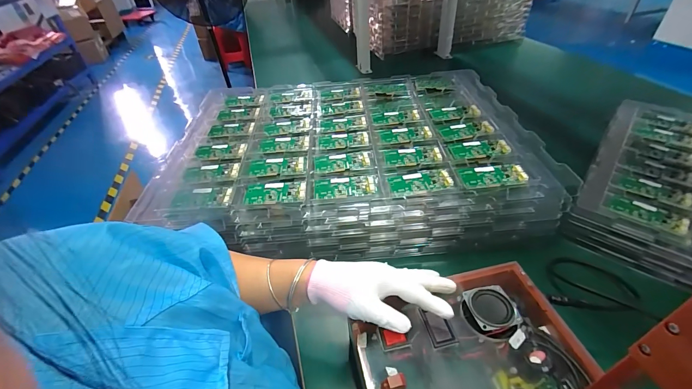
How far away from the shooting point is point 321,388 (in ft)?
1.333

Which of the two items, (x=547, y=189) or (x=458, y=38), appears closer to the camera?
(x=547, y=189)

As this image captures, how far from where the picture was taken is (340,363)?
16.60 inches

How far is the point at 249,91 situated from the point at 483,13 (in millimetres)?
1058

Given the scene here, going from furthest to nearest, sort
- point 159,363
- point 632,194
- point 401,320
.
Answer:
point 632,194 → point 401,320 → point 159,363

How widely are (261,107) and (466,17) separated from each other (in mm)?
993

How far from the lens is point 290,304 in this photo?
37.9 centimetres

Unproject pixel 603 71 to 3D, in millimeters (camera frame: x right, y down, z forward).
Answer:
(1031, -494, 1235)

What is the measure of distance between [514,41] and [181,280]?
5.005 feet

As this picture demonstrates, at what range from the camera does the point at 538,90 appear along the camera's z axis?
0.935 meters

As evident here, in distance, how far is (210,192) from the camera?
1.654ft

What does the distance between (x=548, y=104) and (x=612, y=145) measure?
0.337m

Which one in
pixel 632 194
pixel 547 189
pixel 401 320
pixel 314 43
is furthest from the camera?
pixel 314 43

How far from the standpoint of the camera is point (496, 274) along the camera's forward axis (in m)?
0.408

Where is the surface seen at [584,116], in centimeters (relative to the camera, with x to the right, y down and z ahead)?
(64.4, -21.1, 83.3)

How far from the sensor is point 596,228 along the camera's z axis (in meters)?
0.495

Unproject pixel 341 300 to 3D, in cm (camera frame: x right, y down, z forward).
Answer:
(-0.4, 11.5, 33.6)

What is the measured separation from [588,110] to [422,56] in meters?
0.652

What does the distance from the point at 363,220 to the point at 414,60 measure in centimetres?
104.2

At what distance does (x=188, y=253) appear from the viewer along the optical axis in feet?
0.867

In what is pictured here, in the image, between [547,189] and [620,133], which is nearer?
[547,189]

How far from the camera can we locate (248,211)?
46.3 cm

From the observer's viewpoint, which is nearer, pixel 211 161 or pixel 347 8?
pixel 211 161
